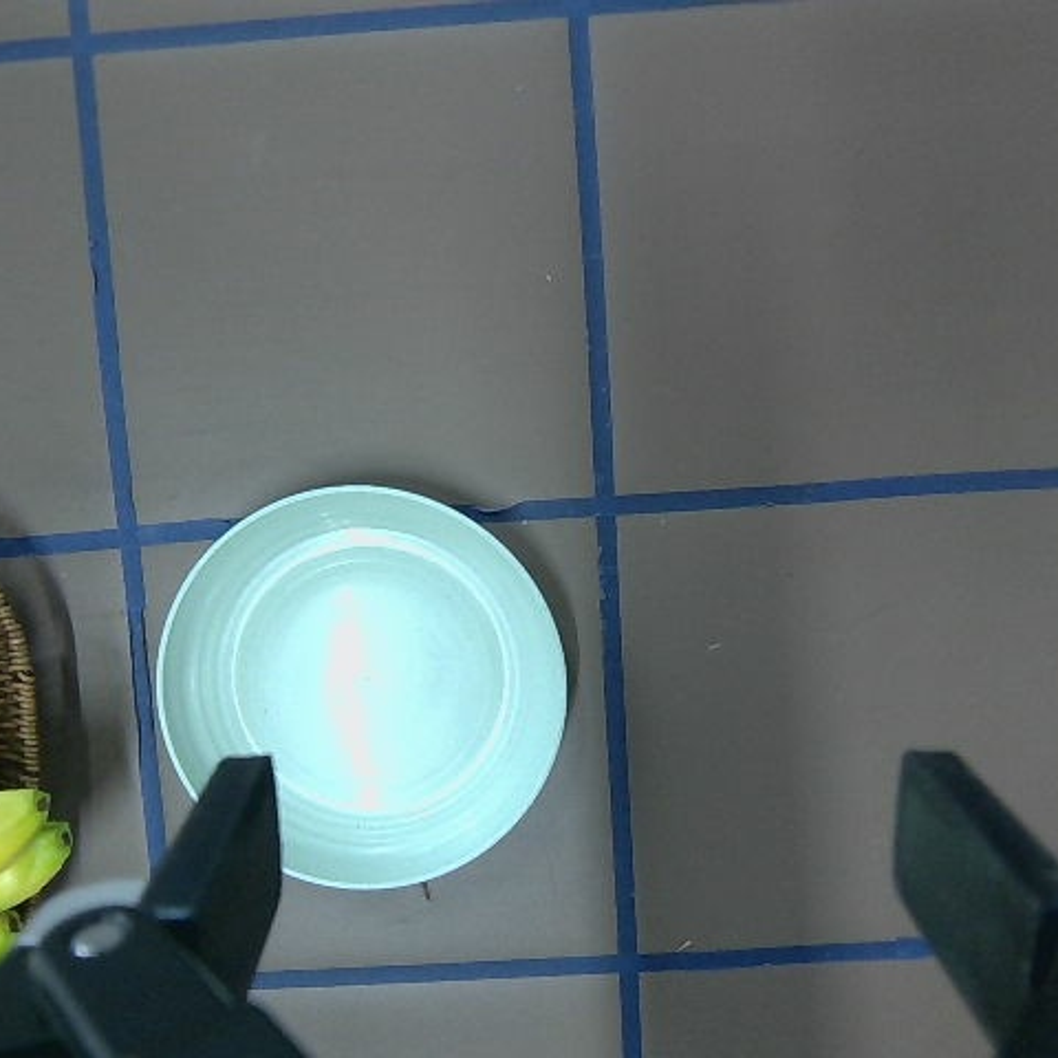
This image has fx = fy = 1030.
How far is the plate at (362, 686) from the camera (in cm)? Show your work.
True span ≈ 19.9 cm
Opposite edges: (205, 553), (524, 815)
Span in the image = √((524 - 205)² + (815 - 553)²) = 413 px
Distance = focal length · true span / span in the image = 1030 · 19.9 / 413 = 49.6 cm
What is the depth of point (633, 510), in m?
0.508
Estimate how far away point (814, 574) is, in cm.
50.9
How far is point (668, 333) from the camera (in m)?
0.500
